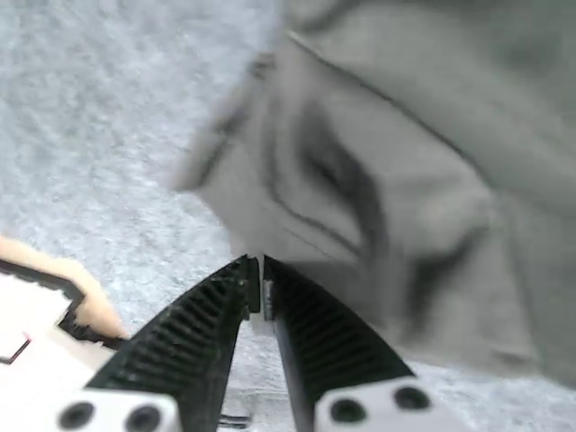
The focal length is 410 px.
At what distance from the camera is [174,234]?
165 mm

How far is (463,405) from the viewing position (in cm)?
18.3

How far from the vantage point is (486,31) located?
0.090m

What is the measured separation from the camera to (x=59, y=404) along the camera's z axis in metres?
0.074

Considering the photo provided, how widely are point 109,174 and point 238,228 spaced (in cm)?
5.3

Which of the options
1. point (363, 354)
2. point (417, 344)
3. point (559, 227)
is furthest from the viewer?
point (417, 344)

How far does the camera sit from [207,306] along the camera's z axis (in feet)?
0.351

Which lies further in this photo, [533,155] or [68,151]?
[68,151]

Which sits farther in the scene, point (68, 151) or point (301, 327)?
point (68, 151)

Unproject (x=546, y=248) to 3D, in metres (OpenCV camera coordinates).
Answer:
(0.073, 0.011, 0.114)

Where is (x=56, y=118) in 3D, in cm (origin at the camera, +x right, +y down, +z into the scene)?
(-7.8, -3.2, 14.2)

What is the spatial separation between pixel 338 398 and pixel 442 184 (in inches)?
2.47

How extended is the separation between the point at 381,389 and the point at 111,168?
0.394 feet

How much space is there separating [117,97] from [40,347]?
157 mm

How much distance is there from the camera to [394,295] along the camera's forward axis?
0.453ft

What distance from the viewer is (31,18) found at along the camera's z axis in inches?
4.71

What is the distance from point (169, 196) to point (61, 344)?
12.0 centimetres

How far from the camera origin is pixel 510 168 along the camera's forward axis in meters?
0.107

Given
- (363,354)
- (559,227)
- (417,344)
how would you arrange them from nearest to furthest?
1. (363,354)
2. (559,227)
3. (417,344)

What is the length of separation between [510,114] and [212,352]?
90 millimetres

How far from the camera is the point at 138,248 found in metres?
0.177

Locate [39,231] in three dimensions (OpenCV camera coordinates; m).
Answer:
(-0.113, 0.010, 0.190)
